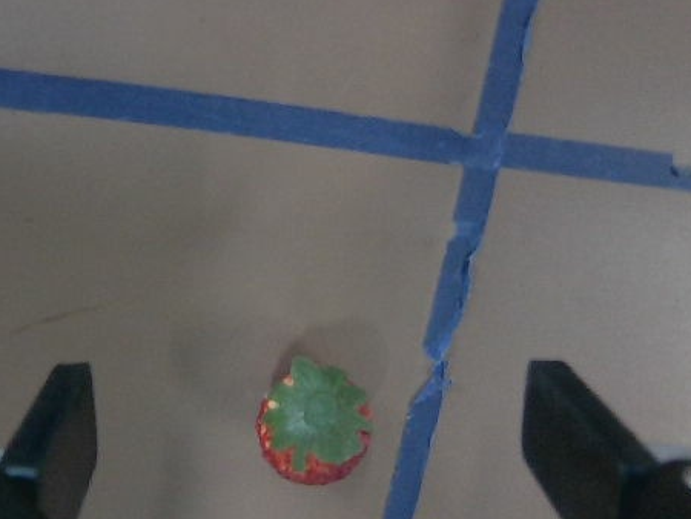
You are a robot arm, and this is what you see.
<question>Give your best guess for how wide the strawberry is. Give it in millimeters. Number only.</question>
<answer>28</answer>
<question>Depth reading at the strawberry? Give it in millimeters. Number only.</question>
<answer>183</answer>
